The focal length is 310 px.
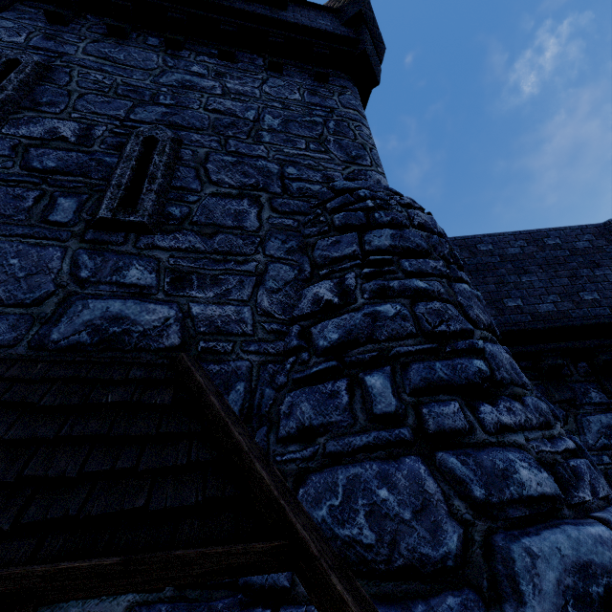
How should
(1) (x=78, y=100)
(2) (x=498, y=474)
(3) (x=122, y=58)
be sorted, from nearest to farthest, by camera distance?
(2) (x=498, y=474) < (1) (x=78, y=100) < (3) (x=122, y=58)

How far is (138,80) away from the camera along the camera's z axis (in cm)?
517

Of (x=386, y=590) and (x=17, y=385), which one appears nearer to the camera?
(x=386, y=590)

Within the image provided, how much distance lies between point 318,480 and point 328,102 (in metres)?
6.73

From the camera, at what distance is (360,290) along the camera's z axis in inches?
127

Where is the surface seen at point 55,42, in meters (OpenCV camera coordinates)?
(-4.31, -4.54, 5.27)

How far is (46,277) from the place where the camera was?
116 inches

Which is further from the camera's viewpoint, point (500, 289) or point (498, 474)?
point (500, 289)

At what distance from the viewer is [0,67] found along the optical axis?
441 cm

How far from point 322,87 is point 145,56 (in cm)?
344

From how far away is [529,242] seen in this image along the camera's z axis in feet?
22.9

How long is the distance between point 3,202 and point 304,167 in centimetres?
374

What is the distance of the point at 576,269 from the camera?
6.50 m

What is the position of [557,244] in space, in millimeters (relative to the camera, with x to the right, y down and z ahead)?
(5652, -1389, 6891)

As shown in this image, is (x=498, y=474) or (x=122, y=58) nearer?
(x=498, y=474)

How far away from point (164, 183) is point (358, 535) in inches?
165

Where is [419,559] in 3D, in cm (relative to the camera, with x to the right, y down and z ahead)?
(64, 144, 173)

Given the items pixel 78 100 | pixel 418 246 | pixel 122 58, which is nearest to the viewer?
pixel 418 246

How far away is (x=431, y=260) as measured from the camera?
3.67 meters

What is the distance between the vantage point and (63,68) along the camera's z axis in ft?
16.1

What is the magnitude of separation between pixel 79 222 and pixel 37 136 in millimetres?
1706

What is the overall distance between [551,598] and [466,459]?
2.31 ft

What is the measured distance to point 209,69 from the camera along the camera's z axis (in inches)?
233
